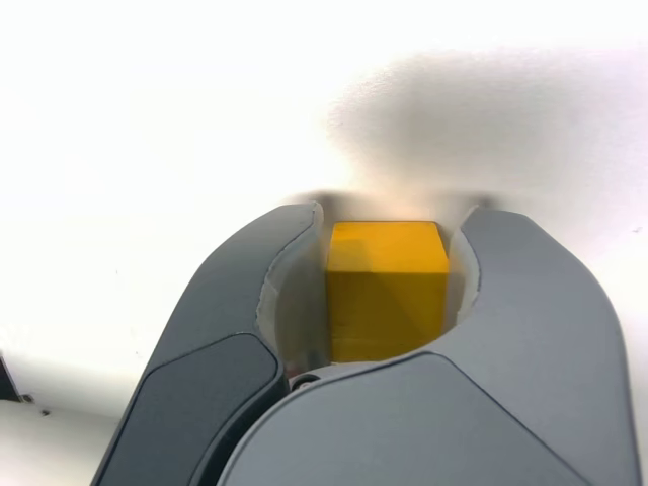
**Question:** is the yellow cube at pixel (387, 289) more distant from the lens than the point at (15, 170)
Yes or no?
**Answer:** no

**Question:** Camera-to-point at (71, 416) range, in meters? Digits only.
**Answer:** 0.256

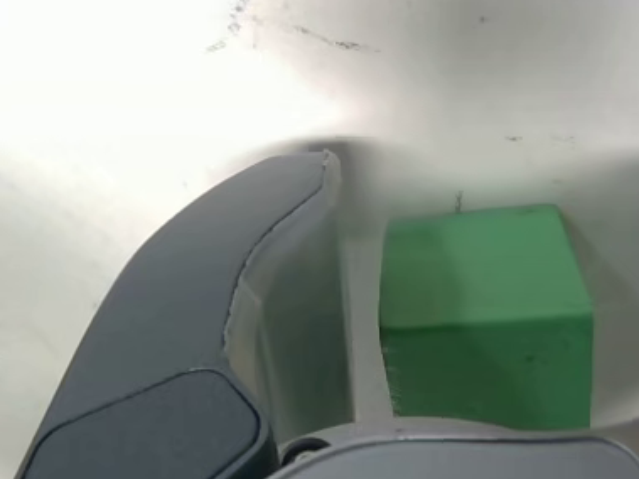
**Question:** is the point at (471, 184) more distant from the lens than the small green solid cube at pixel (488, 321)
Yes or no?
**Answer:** yes

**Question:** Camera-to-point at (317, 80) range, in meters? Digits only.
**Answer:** 0.141

